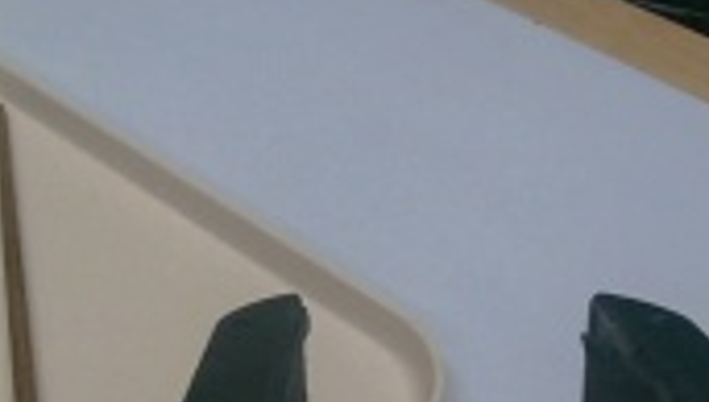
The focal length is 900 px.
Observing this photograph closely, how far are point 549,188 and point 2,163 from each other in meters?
0.22

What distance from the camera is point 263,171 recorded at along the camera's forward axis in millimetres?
371

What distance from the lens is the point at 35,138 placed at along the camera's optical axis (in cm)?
37.4

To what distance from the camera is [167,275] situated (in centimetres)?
31.8

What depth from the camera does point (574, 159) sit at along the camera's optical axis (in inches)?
15.39

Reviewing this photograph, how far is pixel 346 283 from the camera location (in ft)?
1.00

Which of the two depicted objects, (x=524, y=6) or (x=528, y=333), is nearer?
(x=528, y=333)

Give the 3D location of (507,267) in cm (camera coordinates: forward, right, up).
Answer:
(33.7, 5.7, -2.5)

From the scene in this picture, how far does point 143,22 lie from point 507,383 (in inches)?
10.56

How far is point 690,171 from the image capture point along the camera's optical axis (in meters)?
0.39

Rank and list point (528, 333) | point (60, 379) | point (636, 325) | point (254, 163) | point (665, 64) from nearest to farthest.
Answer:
point (636, 325) < point (60, 379) < point (528, 333) < point (254, 163) < point (665, 64)

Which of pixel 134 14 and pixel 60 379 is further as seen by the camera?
pixel 134 14

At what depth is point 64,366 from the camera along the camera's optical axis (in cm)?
28.4

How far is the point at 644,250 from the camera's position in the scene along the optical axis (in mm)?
350

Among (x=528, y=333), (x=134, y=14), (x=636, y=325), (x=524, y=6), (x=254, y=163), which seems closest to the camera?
(x=636, y=325)

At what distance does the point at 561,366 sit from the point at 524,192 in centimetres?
9.3

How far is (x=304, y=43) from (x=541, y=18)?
0.15 m

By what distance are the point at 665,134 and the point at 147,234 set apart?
23.3 cm

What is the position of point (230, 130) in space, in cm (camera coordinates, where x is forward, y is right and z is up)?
(39.2, -5.3, 2.9)

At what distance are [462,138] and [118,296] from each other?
16.7 centimetres

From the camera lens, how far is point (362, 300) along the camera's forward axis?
0.987 ft

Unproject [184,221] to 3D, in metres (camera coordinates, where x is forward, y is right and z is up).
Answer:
(0.340, -0.064, -0.008)
